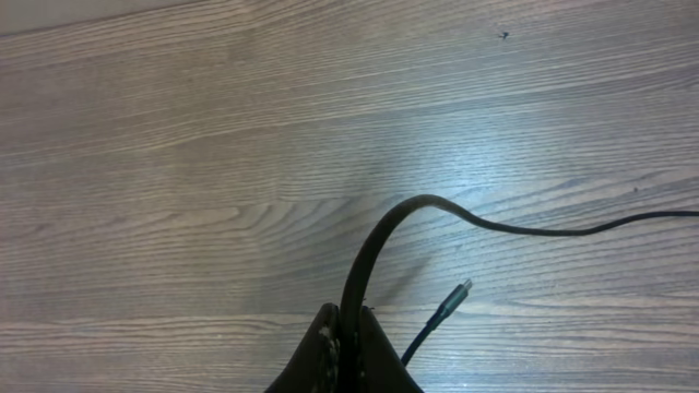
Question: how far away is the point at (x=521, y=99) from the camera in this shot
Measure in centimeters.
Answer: ~37.3 centimeters

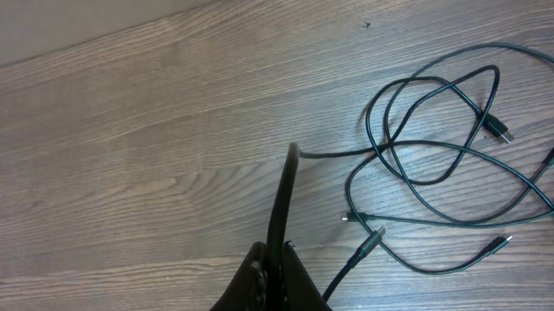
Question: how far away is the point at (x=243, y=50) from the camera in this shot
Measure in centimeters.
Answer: ~42.5 centimeters

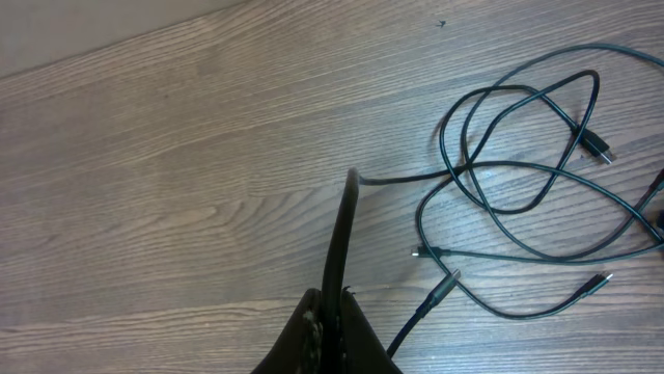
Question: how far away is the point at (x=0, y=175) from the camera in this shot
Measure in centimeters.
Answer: ~51.5 centimeters

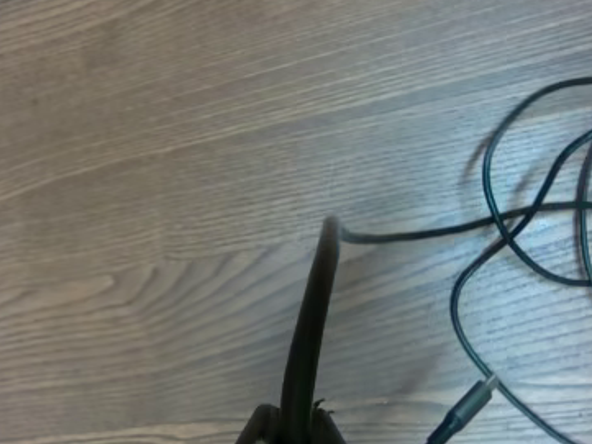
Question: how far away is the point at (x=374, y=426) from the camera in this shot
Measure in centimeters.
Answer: ~37.5 centimeters

